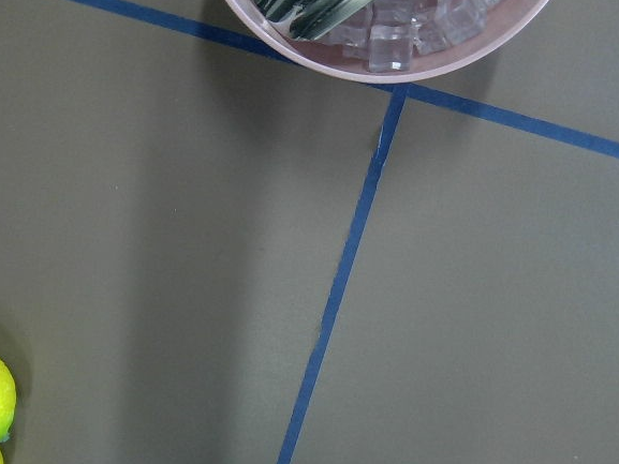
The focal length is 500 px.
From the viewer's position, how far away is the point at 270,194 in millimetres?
363

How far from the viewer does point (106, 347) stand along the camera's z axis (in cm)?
38.7

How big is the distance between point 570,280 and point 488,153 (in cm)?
11.2

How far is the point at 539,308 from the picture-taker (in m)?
0.37

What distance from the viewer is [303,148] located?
357 millimetres

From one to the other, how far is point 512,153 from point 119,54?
0.942 ft

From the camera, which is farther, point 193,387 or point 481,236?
point 193,387

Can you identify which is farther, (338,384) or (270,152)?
(338,384)

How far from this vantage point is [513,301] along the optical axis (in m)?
0.37

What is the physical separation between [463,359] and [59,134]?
34.6cm

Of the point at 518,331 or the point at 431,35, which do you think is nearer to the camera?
the point at 431,35

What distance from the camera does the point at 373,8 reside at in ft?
0.96

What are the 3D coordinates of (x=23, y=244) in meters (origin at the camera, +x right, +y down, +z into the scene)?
(-0.220, 0.010, 0.376)

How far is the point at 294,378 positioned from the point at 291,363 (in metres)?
0.01

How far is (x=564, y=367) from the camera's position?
377mm

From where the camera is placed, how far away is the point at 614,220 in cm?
35.8

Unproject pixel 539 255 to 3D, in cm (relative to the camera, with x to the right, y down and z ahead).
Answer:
(16.7, 1.7, 36.4)

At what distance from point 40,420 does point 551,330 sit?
408 mm

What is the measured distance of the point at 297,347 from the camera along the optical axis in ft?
1.25

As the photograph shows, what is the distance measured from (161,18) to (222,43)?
4.6cm

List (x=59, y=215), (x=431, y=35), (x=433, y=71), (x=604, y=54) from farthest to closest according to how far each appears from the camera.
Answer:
(x=59, y=215) > (x=604, y=54) > (x=431, y=35) > (x=433, y=71)

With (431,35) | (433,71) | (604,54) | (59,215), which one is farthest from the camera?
(59,215)

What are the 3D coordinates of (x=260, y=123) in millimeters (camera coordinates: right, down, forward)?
(-35, -78, 355)
